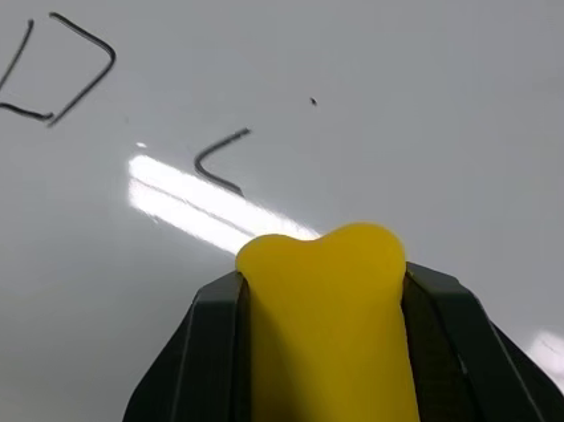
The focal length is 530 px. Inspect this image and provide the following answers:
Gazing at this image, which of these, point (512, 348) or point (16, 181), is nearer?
point (512, 348)

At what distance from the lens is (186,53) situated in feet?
0.48

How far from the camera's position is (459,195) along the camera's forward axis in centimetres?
12.2

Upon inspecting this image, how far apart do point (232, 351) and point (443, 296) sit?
0.03m

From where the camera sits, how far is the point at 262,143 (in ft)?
0.44

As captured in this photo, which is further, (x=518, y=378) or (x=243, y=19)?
(x=243, y=19)

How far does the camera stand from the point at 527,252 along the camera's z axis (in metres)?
0.12

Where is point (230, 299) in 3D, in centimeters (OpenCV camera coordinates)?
(-0.8, 1.4, 8.2)

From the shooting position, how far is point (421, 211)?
122mm

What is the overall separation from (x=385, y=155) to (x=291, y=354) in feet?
0.20

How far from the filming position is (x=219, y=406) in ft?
0.20

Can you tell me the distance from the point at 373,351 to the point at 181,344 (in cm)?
3.2

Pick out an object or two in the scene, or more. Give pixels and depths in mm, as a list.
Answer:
- eraser (333, 361): 86 mm
- stroke (199, 162): 136 mm

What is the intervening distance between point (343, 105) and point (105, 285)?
7.5cm

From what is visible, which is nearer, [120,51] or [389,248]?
[389,248]

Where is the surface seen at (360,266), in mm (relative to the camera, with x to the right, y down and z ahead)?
(14, 10, 93)

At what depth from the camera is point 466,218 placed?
0.12m

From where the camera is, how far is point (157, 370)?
0.07 meters
